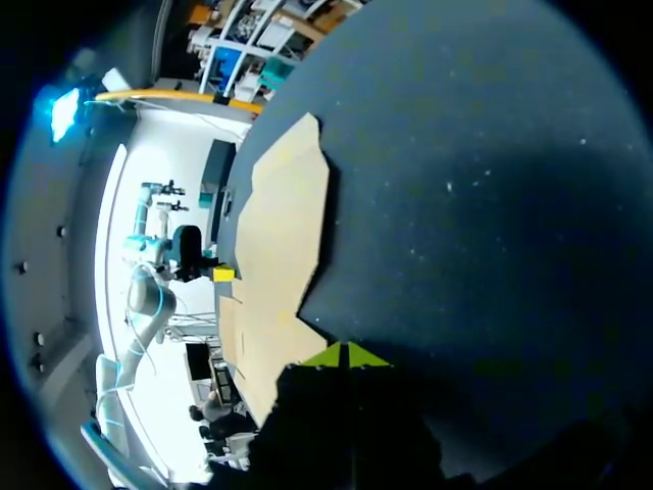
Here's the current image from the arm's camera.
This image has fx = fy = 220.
Q: What's the camera depth reading for the flat box located at [281, 236]? No need to be exact.
A: ~190 millimetres
Q: Is distance camera to the surface at [270, 277] smaller than 400 millimetres? Reply YES or NO.
A: YES
Q: From the camera's point of view, is the surface at [466, 182] or the surface at [202, 108] farther away?
A: the surface at [202, 108]
Q: Tell me the distance between the flat box located at [281, 236] and the surface at [202, 108]. No need to be exact.
A: ~3673 millimetres
Q: distance the surface at [471, 126] and the surface at [472, 228]
No need to be exact.
A: ~45 millimetres
Q: Distance of the surface at [286, 396] from the lens? No need to be exact.
A: ~59 millimetres
Q: Find the distance between the surface at [435, 344] and the camera. No need to be exact.
A: ~73 millimetres
